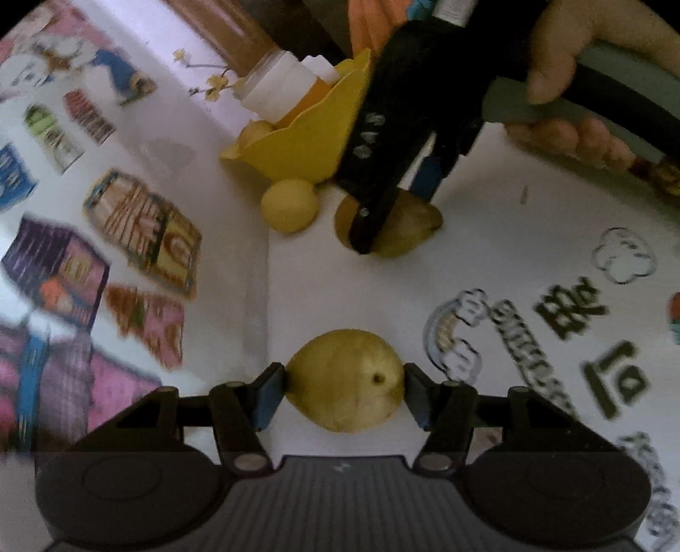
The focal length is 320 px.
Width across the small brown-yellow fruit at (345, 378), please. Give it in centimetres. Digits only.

4.9

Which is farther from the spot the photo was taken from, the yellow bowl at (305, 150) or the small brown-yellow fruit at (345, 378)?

yellow bowl

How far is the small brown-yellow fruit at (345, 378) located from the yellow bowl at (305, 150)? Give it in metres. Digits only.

0.259

